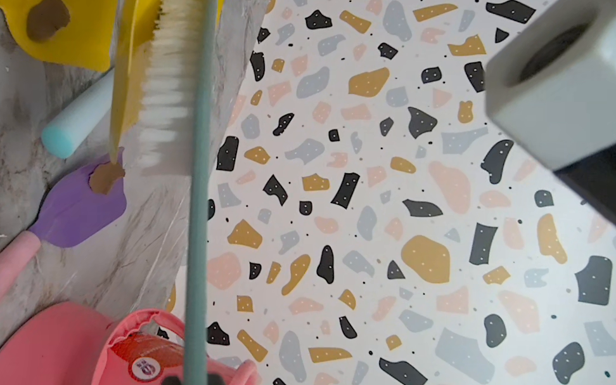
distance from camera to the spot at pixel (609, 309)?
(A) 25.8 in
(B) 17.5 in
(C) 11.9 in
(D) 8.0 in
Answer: (A) 25.8 in
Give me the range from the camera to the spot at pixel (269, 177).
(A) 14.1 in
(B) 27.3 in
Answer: (B) 27.3 in
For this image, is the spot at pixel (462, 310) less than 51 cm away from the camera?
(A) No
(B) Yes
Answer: (A) No
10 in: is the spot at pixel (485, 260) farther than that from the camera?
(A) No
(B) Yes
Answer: (B) Yes
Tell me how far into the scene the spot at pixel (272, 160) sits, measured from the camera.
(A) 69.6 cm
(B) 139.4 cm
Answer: (A) 69.6 cm
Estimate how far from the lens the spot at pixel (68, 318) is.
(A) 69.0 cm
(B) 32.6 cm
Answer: (B) 32.6 cm
